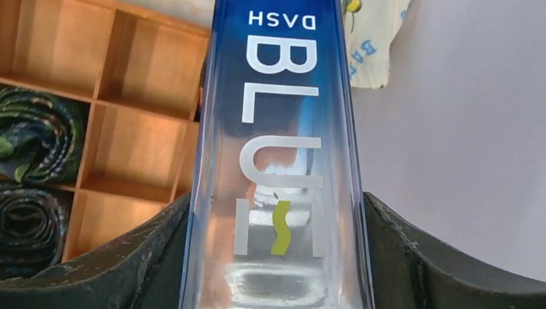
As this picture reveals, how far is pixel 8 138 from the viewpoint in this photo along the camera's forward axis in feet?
0.987

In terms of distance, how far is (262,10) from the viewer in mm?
161

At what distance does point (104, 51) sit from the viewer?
12.86 inches

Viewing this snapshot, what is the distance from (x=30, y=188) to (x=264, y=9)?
0.897 ft

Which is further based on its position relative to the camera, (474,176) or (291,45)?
(474,176)

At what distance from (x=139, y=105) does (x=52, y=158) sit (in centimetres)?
8.9

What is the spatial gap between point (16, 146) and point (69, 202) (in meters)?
0.064

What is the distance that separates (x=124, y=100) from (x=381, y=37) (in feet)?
0.813

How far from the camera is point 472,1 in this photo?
0.294 meters

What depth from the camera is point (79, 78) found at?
14.34 inches

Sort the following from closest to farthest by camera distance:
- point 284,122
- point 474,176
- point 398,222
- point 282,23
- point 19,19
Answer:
point 398,222, point 284,122, point 282,23, point 474,176, point 19,19

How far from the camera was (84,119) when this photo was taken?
1.107 ft

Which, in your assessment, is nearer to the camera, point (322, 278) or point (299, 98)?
point (322, 278)

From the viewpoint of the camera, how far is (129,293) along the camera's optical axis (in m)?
0.078

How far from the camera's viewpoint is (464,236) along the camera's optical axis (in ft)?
0.826

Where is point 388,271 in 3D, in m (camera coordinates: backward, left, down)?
(-0.102, -0.032, 0.032)

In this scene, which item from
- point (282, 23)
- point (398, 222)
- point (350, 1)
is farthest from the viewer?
point (350, 1)

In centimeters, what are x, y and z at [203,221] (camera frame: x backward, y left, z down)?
(-11.8, 2.2, 2.1)

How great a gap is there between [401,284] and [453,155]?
0.714 feet

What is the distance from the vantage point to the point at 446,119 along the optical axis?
0.293m

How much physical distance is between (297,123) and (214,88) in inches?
1.36

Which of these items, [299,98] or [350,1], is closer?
[299,98]

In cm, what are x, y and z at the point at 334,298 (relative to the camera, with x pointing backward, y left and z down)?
(-10.9, -1.8, 4.2)
